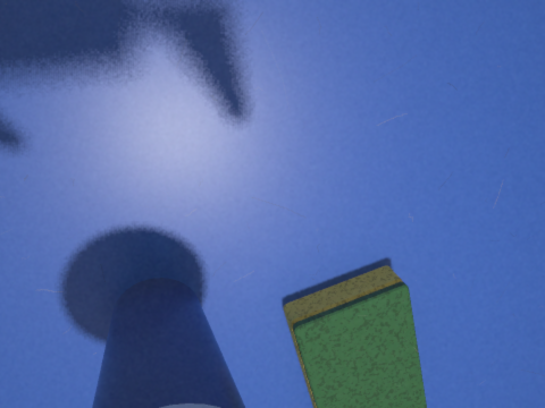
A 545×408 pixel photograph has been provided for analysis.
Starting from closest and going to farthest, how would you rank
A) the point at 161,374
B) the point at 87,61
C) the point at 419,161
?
the point at 161,374 < the point at 87,61 < the point at 419,161

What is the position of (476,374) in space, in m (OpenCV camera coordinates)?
(0.159, 0.133, 0.389)

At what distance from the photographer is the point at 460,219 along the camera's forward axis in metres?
0.323

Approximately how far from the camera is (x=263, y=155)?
0.269m

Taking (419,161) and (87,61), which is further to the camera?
(419,161)

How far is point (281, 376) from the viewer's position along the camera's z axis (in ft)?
1.102

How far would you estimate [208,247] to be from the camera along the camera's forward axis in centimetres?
28.2

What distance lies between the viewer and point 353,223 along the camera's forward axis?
30.2 cm

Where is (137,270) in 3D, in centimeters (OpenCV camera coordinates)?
(-7.5, 3.7, 27.6)

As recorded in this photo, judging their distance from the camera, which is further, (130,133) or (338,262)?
(338,262)

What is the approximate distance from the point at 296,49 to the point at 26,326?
0.209 metres

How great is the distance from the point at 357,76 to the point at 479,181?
11.3 cm

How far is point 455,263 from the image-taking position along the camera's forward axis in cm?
33.7

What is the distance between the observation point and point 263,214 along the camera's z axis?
283 millimetres

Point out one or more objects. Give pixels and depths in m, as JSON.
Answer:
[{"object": "cup", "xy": [162, 353], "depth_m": 0.213}, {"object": "sponge", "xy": [359, 343], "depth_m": 0.307}]

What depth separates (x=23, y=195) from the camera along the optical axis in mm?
243

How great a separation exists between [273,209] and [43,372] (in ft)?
0.536

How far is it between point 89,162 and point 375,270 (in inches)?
7.23
